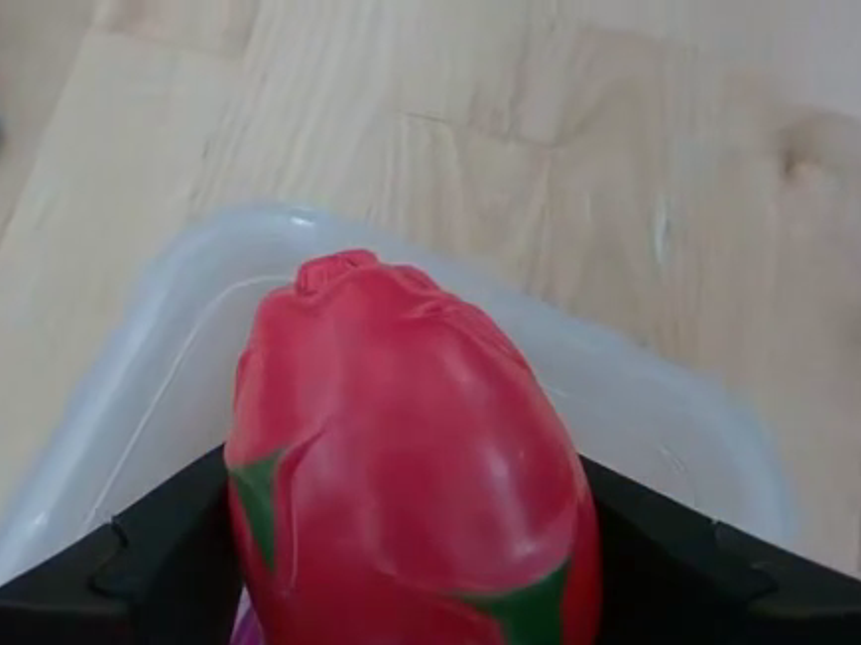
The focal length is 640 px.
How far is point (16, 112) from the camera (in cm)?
17.7
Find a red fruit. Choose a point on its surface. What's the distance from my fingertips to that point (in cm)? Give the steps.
Where the fingertips would meet: pixel (397, 475), depth: about 11.0 cm
Red fruit: pixel (405, 518), depth: about 7.0 cm
Ahead = object depth - fingertip depth = 7.0 - 11.0 = -4.0 cm
Right of the fingertips: about -0.3 cm
Down from the fingertips: about -0.2 cm
Total distance = sqrt(ahead^2 + right^2 + down^2) = sqrt((-4.0)^2 + (-0.3)^2 + (-0.2)^2) = 4.0 cm
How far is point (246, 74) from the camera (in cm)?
18.2
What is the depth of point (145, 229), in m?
0.170
